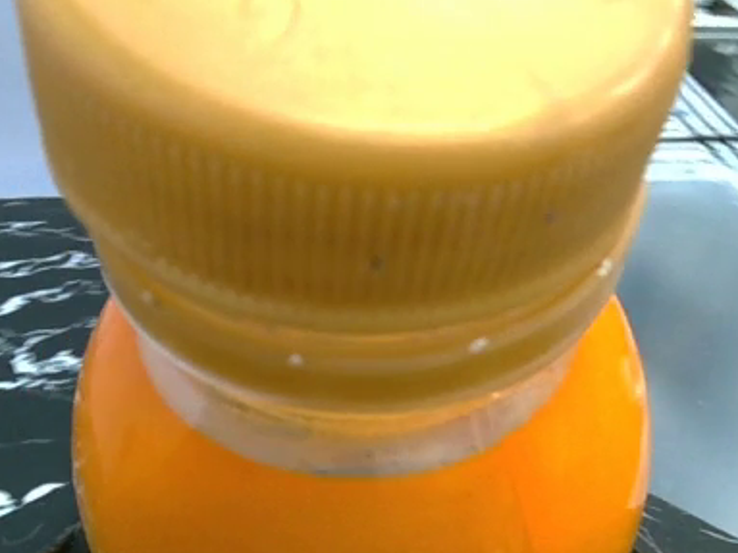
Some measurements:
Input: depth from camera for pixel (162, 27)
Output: 4.5 cm
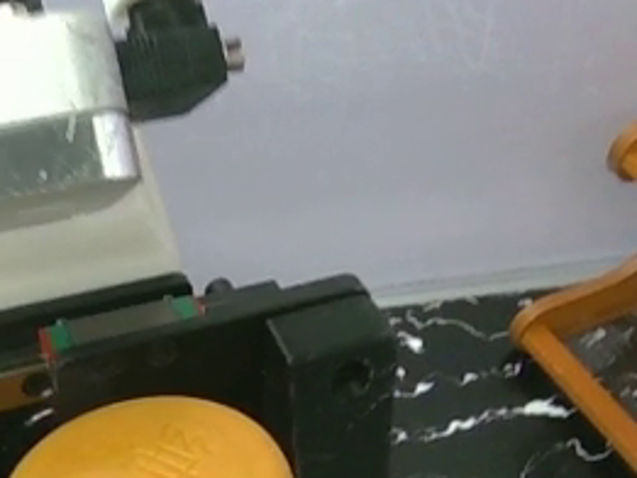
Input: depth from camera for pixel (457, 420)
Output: 65.0 cm
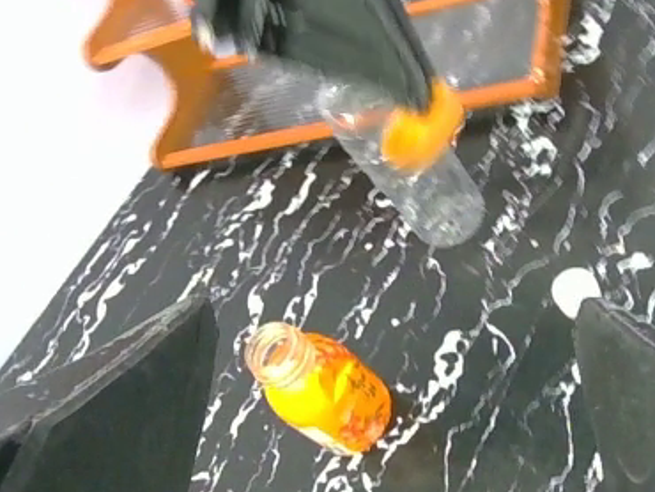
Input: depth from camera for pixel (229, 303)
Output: 67.8 cm
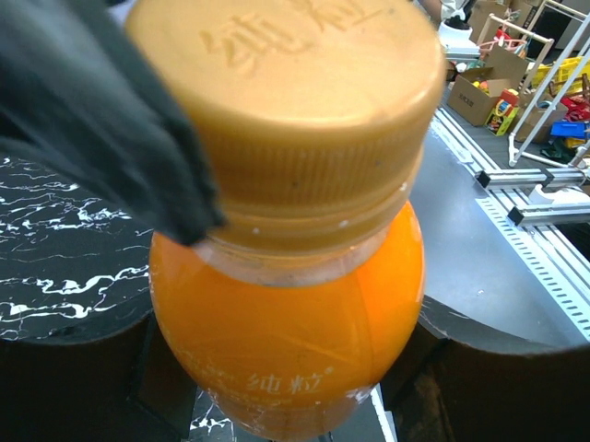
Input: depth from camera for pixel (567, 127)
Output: 240.3 cm
